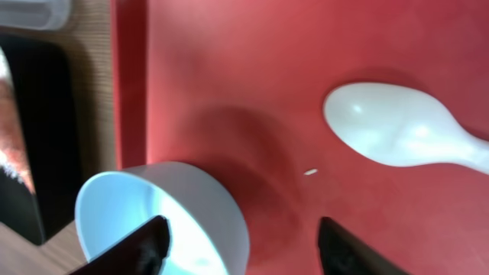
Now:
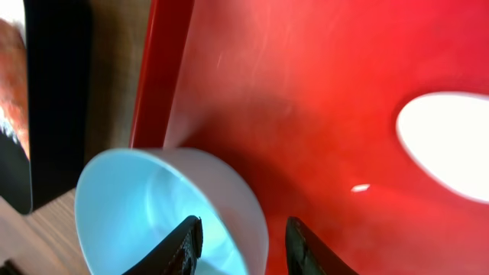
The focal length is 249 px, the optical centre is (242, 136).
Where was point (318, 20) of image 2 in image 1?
[248, 38]
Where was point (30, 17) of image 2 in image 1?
[14, 71]
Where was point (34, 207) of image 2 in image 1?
[46, 237]
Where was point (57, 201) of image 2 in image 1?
[67, 229]
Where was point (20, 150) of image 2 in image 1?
[25, 189]
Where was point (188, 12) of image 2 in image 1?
[145, 47]
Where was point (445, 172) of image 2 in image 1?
[366, 147]
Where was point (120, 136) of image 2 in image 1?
[110, 163]
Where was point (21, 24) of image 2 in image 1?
[8, 77]
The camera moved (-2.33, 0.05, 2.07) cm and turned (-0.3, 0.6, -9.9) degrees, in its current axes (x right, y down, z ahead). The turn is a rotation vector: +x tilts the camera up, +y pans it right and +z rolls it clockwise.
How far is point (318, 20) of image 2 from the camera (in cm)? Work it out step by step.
In image 1: (248, 38)
Lens distortion: small
With the camera's turn undone = (248, 38) rotated by (0.3, -0.6, 9.9) degrees = (262, 39)
Parallax in x = 262 - 318 = -56 px
Pixels from centre = 262 - 242 = 20 px
Depth = (focal length * move right - pixels from centre * move ahead) / parallax = (249 * (-2.33) - 20 * 2.07) / (-56) = (-580.17 - 41.4) / (-56) = -621.57 / (-56) = 11.1 cm
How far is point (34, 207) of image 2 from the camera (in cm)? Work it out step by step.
In image 1: (46, 237)
Lens distortion: small
With the camera's turn undone = (46, 237) rotated by (0.3, -0.6, 9.9) degrees = (28, 201)
Parallax in x = 28 - 34 = -6 px, too small to triangulate
Depth: about 19.1 cm
